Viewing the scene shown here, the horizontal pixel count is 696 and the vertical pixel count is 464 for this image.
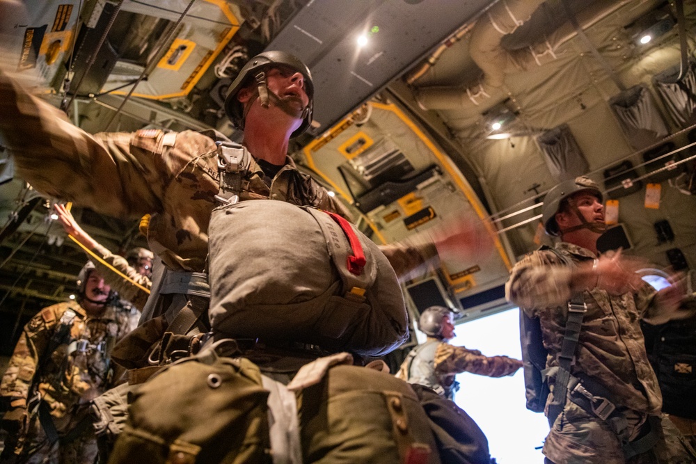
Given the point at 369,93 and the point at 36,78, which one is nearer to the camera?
the point at 36,78

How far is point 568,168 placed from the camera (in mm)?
4805

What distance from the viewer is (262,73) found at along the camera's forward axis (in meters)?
1.96

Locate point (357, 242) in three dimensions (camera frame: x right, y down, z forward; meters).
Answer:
(0.03, 0.03, 1.28)

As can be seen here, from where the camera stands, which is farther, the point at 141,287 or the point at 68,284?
the point at 68,284

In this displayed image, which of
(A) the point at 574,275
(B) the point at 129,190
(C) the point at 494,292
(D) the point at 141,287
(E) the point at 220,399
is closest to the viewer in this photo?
(E) the point at 220,399

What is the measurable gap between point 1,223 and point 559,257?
5916 millimetres

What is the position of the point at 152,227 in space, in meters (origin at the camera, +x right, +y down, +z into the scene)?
(-0.71, -0.02, 1.57)

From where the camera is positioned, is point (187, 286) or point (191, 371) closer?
point (191, 371)

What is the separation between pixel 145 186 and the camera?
156 cm

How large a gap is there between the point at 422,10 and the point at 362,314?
9.85 feet

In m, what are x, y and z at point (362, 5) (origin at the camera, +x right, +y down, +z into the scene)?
(0.12, -1.81, 3.47)

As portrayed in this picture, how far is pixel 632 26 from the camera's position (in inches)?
171

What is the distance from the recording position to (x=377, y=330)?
129 cm

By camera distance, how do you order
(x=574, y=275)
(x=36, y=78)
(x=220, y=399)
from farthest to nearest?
(x=574, y=275) → (x=36, y=78) → (x=220, y=399)

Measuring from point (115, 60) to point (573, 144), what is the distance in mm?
4727

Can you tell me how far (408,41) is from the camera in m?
3.63

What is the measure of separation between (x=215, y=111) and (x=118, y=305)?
2.44 metres

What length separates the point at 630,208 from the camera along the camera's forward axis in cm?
468

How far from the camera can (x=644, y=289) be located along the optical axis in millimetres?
3287

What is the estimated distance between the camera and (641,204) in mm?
4605

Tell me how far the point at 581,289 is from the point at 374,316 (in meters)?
1.75

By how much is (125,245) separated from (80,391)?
3026 mm
